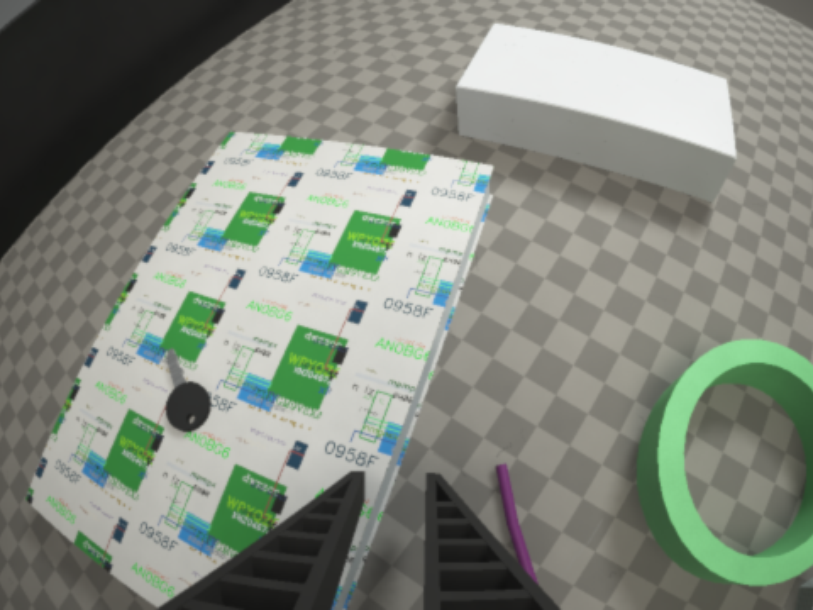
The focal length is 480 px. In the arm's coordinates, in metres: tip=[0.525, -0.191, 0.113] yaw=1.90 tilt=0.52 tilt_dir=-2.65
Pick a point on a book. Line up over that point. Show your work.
Book: pixel (276, 349)
Where the gripper would land: (404, 493)
Offset right in the image ≈ -0.050 m
Offset up in the image ≈ 0.052 m
Image right, in the arm's axes = (cos(yaw), sin(yaw)) = (cos(1.90), sin(1.90)) = (-0.323, 0.946)
Image up, in the arm's axes = (-sin(yaw), cos(yaw)) = (-0.946, -0.323)
Move = offset right × image right + offset up × image up = -0.050 × (-0.323, 0.946) + 0.052 × (-0.946, -0.323) = (-0.033, -0.064) m
Goal = tip + move = (0.525, -0.191) + (-0.033, -0.064) = (0.492, -0.255) m
Length of the move = √((-0.033)² + (-0.064)²) = 0.072 m
Lined up already (within 0.02 m)? 0.072 ≥ 0.02, so no
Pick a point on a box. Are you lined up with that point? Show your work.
Box: pixel (600, 109)
Where the gripper would land: (404, 493)
Offset right in the image ≈ 0.097 m
Offset up in the image ≈ 0.170 m
Image right, in the arm's axes = (cos(yaw), sin(yaw)) = (cos(1.90), sin(1.90)) = (-0.323, 0.946)
Image up, in the arm's axes = (-sin(yaw), cos(yaw)) = (-0.946, -0.323)
Move = offset right × image right + offset up × image up = 0.097 × (-0.323, 0.946) + 0.170 × (-0.946, -0.323) = (-0.192, 0.037) m
Goal = tip + move = (0.525, -0.191) + (-0.192, 0.037) = (0.333, -0.154) m
Length of the move = √((-0.192)² + 0.037²) = 0.196 m
Lined up (within 0.02 m)? 0.196 ≥ 0.02, so no
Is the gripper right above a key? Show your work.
Key: pixel (185, 399)
Where the gripper would land: (404, 493)
Offset right in the image ≈ -0.087 m
Offset up in the image ≈ 0.029 m
Image right, in the arm's axes = (cos(yaw), sin(yaw)) = (cos(1.90), sin(1.90)) = (-0.323, 0.946)
Image up, in the arm's axes = (-sin(yaw), cos(yaw)) = (-0.946, -0.323)
Move = offset right × image right + offset up × image up = -0.087 × (-0.323, 0.946) + 0.029 × (-0.946, -0.323) = (0.001, -0.092) m
Goal = tip + move = (0.525, -0.191) + (0.001, -0.092) = (0.526, -0.283) m
Length of the move = √(0.001² + (-0.092)²) = 0.092 m
Lined up (within 0.02 m)? 0.092 ≥ 0.02, so no
